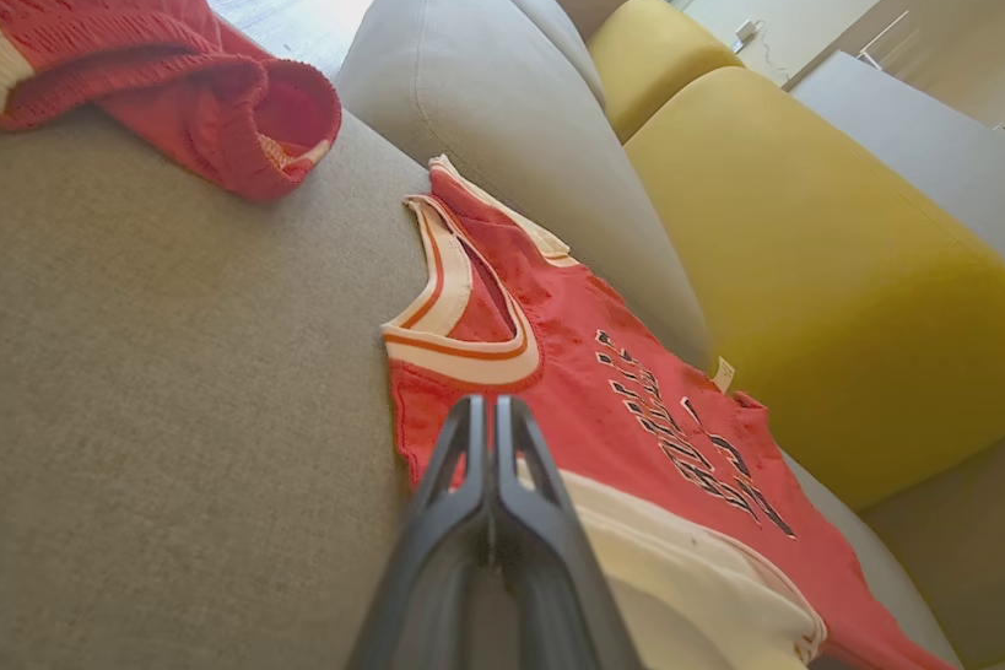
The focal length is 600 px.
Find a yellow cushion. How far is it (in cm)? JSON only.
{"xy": [871, 313], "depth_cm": 72.6}
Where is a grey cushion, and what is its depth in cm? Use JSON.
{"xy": [463, 86], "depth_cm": 71.2}
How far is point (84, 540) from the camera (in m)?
0.14
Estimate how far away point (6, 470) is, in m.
0.14
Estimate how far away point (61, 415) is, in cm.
15.5
